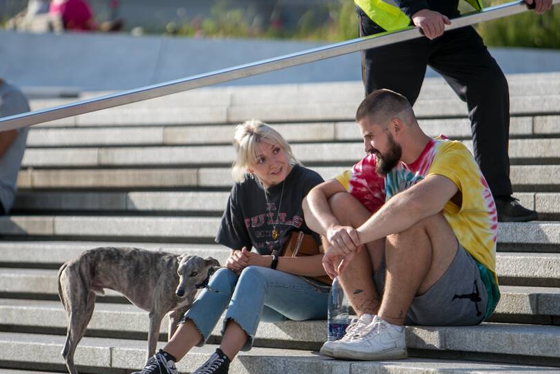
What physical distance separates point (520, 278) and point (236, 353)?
1.62 m

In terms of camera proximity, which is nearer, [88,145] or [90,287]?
[90,287]

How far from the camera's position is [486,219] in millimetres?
8860

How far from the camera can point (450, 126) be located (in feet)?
43.8

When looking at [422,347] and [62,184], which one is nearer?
[422,347]

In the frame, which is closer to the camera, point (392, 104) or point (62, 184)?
point (392, 104)

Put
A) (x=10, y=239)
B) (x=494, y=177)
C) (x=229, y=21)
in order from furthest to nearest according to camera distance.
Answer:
1. (x=229, y=21)
2. (x=10, y=239)
3. (x=494, y=177)

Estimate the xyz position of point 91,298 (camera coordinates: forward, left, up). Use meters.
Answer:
(9.40, 0.84, -0.50)

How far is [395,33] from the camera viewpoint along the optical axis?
9.37 m

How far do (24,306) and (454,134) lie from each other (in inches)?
124

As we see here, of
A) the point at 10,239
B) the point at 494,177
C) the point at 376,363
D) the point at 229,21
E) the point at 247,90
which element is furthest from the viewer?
the point at 229,21

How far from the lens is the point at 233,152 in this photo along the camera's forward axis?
14.3m

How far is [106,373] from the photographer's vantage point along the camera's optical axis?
1009 centimetres

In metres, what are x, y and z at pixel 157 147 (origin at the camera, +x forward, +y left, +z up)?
(15.17, 0.88, 0.28)

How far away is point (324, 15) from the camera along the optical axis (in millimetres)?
39088

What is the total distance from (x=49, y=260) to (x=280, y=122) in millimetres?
2979

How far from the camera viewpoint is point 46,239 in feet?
44.6

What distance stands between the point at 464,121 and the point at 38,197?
3269mm

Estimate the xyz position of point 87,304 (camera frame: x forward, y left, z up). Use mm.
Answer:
(9323, 850, -519)

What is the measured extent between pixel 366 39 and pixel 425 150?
0.67m

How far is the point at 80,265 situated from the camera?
30.2 ft

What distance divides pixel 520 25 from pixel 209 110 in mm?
5653

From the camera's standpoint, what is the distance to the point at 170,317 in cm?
950
